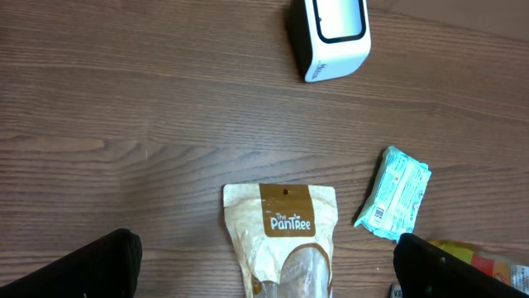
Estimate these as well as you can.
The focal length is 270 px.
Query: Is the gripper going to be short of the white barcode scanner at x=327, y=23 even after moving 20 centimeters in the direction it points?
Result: yes
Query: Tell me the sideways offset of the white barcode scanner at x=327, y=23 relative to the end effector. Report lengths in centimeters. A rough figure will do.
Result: From here, 8 centimeters to the right.
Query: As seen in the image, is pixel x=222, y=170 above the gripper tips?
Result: Yes.
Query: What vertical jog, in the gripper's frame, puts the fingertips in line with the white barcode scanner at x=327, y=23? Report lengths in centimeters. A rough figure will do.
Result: The TCP, moving up or down in the end effector's frame to center on the white barcode scanner at x=327, y=23, needs to go 7 centimeters up.
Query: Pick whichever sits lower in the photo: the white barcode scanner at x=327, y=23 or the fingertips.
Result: The fingertips are lower in the photo.
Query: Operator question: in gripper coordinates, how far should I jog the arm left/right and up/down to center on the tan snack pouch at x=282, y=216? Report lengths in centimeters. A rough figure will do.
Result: The in-plane displacement from the gripper axis to the tan snack pouch at x=282, y=216 amounts to 2 centimeters to the right and 14 centimeters down.
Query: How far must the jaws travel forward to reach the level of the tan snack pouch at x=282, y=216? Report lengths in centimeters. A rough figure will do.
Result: Approximately 18 centimeters.
